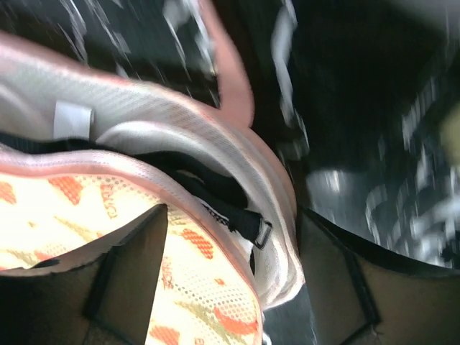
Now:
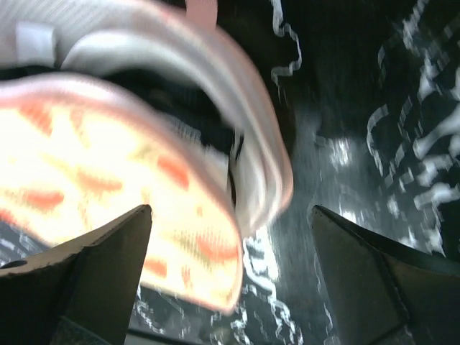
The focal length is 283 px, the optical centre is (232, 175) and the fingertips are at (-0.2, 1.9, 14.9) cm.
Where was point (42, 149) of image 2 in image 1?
[67, 216]
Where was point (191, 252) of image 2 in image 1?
[207, 322]
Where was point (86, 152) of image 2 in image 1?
[112, 220]
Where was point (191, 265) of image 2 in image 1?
[206, 336]
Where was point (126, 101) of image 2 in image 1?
[156, 178]
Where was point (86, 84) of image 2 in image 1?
[119, 159]
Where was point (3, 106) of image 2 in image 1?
[34, 176]
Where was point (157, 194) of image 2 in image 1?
[178, 264]
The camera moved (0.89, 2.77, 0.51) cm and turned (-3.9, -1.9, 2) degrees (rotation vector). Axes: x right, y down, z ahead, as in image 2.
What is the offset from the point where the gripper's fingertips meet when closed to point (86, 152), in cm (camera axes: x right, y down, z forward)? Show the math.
In image 1: (112, 220)
Lens distortion: small
Without the rotation = (112, 220) rotated by (3.9, 1.9, -2) degrees = (125, 204)
Shift in y = 204 − 152 = 52 px
Pixels from centre = 204 − 175 = 29 px
Depth = (focal length × move down − pixels from centre × move ahead) ÷ shift = (283 × 2.77 − 29 × 0.51) ÷ 52 = (783.91 − 14.79) ÷ 52 = 769.12 ÷ 52 = 14.8 cm
Right of the camera = (x − centre x) × depth ÷ focal length = (86 − 232) × 14.8 ÷ 283 = -7.6 cm
Down from the camera = (y − centre y) × depth ÷ focal length = (152 − 175) × 14.8 ÷ 283 = -1.2 cm
From the fingertips = (right, down, depth) − fingertips = (-7.6, -1.2, 14.8) − (-0.2, 1.9, 14.9) = (-7.4, -3.1, -0.1) cm
Would closing now pinch that exact spot? no
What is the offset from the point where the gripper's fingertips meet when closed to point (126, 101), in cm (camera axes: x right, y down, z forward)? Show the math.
In image 1: (156, 178)
Lens distortion: small
Without the rotation = (156, 178) rotated by (3.9, 1.9, -2) degrees = (166, 161)
Shift in y = 161 − 101 = 60 px
Pixels from centre = 161 − 175 = -14 px
Depth = (focal length × move down − pixels from centre × move ahead) ÷ shift = (283 × 2.77 − (-14) × 0.51) ÷ 60 = (783.91 − (-7.14)) ÷ 60 = 791.05 ÷ 60 = 13.2 cm
Right of the camera = (x − centre x) × depth ÷ focal length = (126 − 232) × 13.2 ÷ 283 = -4.9 cm
Down from the camera = (y − centre y) × depth ÷ focal length = (101 − 175) × 13.2 ÷ 283 = -3.5 cm
From the fingertips = (right, down, depth) − fingertips = (-4.9, -3.5, 13.2) − (-0.2, 1.9, 14.9) = (-4.7, -5.4, -1.7) cm
Would closing now pinch that exact spot? no
